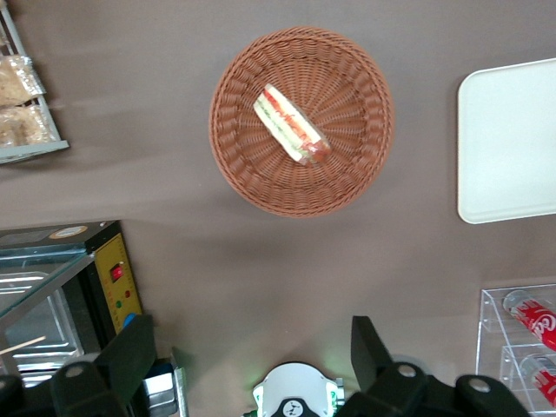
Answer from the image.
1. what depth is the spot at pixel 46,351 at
58.8 cm
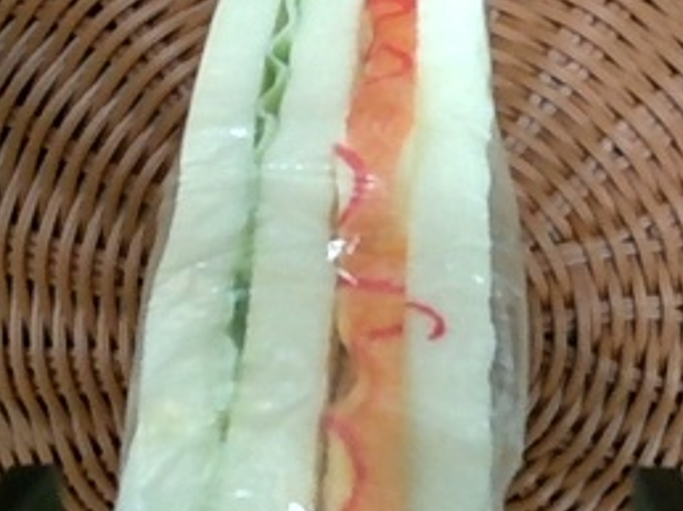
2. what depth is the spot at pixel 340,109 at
16.3 cm
